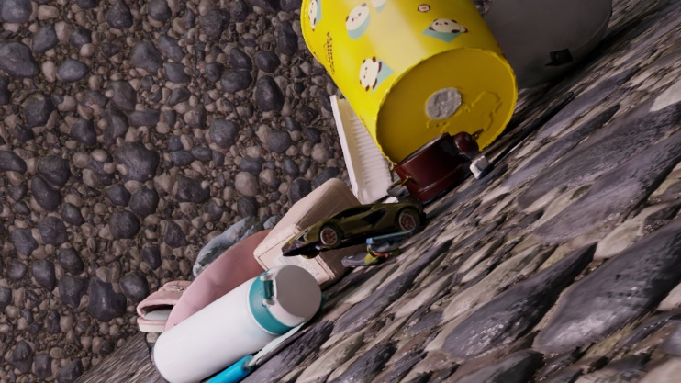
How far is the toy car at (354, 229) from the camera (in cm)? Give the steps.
Opposite edges: (283, 247), (425, 215)
Actual size ≈ 14.6 cm
Size in pixels = √((425 − 283)² + (247 − 215)²) = 146 px
Focal length ≈ 840 px
Distance = focal length × actual size / size in pixels = 840 × 14.6 / 146 = 84.0 cm
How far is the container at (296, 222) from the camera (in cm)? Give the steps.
Opposite edges: (343, 180), (315, 279)
Actual size ≈ 11.6 cm
Size in pixels = √((343 − 315)² + (279 − 180)²) = 103 px
Distance = focal length × actual size / size in pixels = 840 × 11.6 / 103 = 94.6 cm
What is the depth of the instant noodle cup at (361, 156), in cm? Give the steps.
Opposite edges: (342, 97), (368, 203)
Actual size ≈ 16.0 cm
Size in pixels = √((368 − 342)² + (203 − 97)²) = 109 px
Distance = focal length × actual size / size in pixels = 840 × 16.0 / 109 = 123.3 cm
